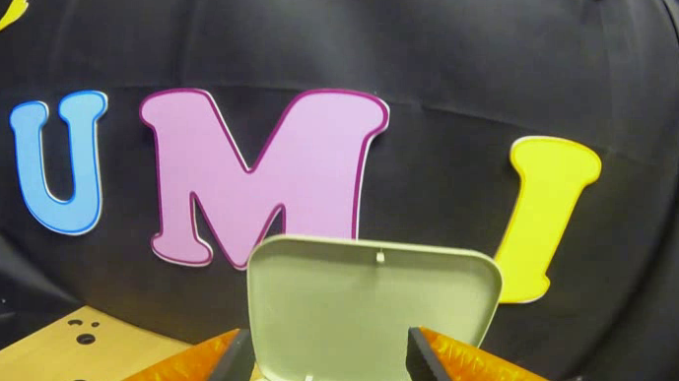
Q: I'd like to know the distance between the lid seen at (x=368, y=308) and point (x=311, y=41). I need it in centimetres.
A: about 34.2 cm
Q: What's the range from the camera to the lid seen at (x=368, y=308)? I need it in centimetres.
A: about 21.3 cm
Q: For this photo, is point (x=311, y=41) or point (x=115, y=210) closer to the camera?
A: point (x=311, y=41)
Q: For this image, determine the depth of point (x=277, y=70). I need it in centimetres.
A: about 36.7 cm
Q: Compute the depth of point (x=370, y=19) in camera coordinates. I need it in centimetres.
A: about 34.2 cm
